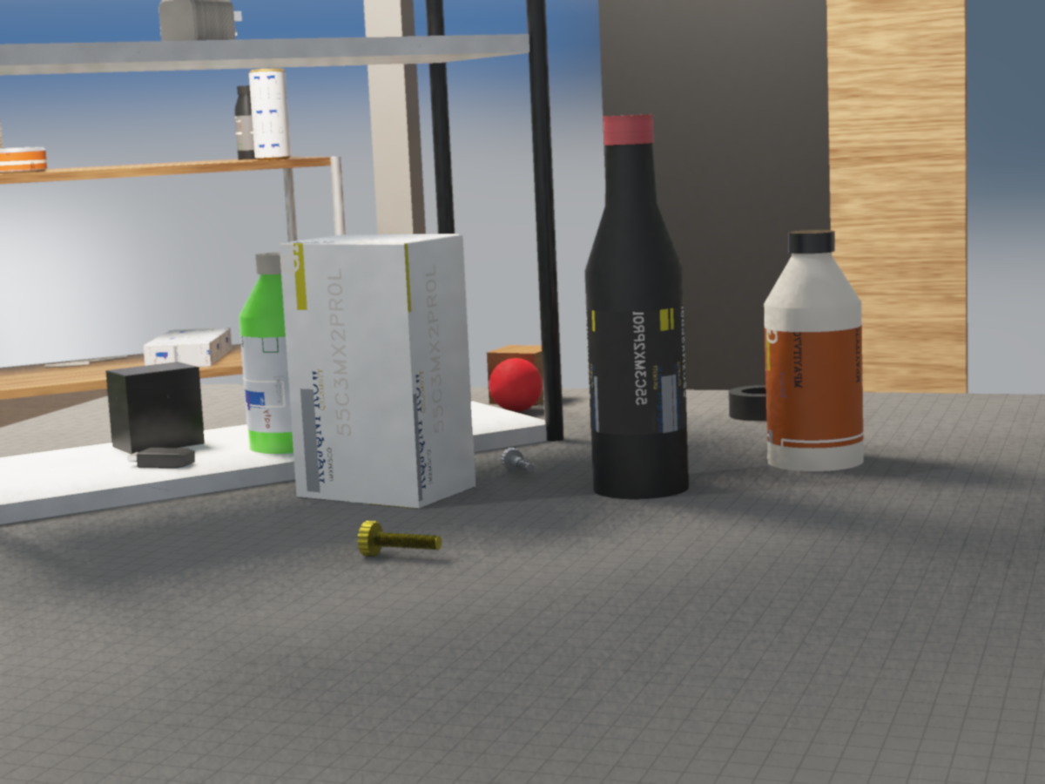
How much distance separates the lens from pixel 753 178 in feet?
10.82

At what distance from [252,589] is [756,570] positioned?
0.26 m

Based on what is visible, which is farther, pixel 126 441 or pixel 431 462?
pixel 126 441

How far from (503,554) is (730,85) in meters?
2.50

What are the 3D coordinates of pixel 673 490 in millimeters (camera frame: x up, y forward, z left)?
(-60, 1041, -93)

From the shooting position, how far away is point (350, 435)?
105.3 centimetres

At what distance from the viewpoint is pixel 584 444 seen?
1214 millimetres

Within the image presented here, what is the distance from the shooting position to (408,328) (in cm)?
101.8

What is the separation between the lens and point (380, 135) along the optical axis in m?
2.90

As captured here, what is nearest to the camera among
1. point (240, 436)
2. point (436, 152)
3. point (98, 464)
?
point (98, 464)

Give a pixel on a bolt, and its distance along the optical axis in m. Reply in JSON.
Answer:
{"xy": [515, 460], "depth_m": 1.125}

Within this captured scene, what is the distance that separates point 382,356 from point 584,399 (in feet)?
1.31

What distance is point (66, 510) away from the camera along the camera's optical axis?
1067 millimetres

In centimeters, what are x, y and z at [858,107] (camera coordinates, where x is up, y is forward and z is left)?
(51.1, 305.3, -60.3)

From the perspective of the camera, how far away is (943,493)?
1.01 metres

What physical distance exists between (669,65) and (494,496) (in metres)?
2.38

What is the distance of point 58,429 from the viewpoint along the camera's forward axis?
1376 millimetres

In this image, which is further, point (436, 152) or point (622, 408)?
point (436, 152)
